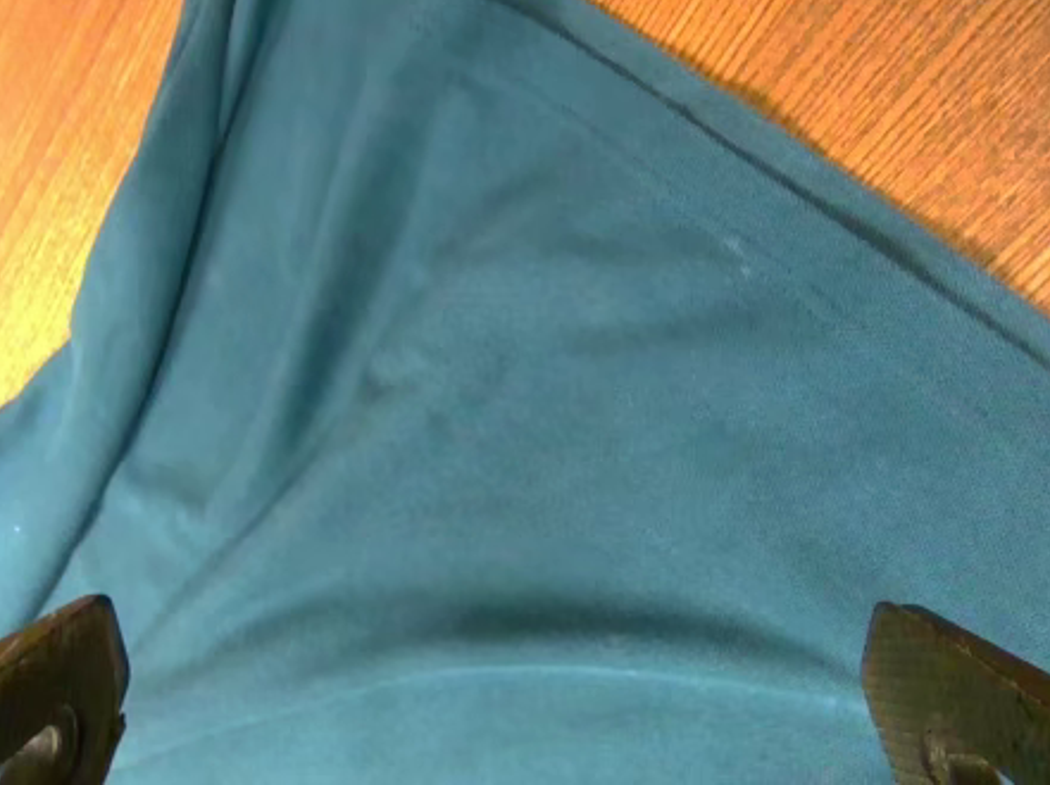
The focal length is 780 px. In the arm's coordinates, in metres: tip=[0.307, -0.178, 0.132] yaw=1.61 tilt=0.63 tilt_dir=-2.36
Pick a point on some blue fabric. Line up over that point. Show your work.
Blue fabric: pixel (532, 400)
Spot straight below the gripper: (731, 484)
Gap right in the picture ≈ -0.064 m
Gap up in the picture ≈ 0.023 m
Picture right, in the arm's axes = (cos(yaw), sin(yaw)) = (cos(1.61), sin(1.61)) = (-0.039, 0.999)
Picture up, in the arm's axes = (-sin(yaw), cos(yaw)) = (-0.999, -0.039)
Move = gap right × picture right + gap up × picture up = -0.064 × (-0.039, 0.999) + 0.023 × (-0.999, -0.039) = (-0.020, -0.065) m
Target = tip + move = (0.307, -0.178) + (-0.020, -0.065) = (0.287, -0.243) m
Distance to move = √((-0.020)² + (-0.065)²) = 0.068 m
Already lined up (within 0.02 m)? 0.068 ≥ 0.02, so no
